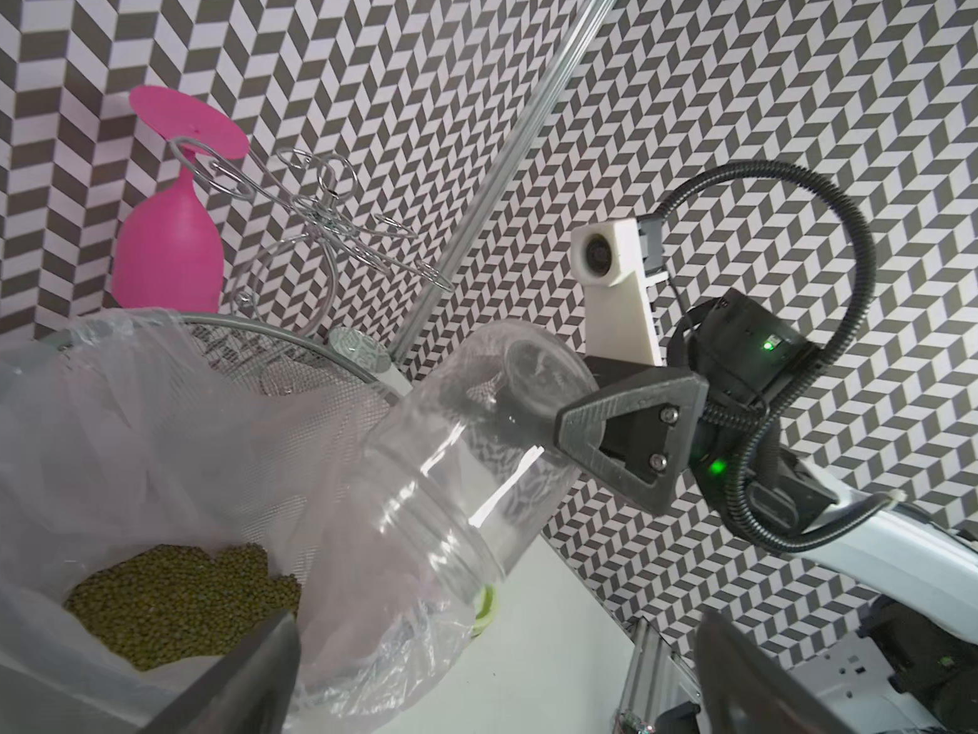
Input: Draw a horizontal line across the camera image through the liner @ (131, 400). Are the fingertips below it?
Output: yes
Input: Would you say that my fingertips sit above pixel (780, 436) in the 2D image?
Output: no
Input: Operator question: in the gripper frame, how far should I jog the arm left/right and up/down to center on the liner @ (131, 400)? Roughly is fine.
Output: 0.21 metres to the left, 0.03 metres down
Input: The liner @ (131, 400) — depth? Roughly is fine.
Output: 0.25 metres
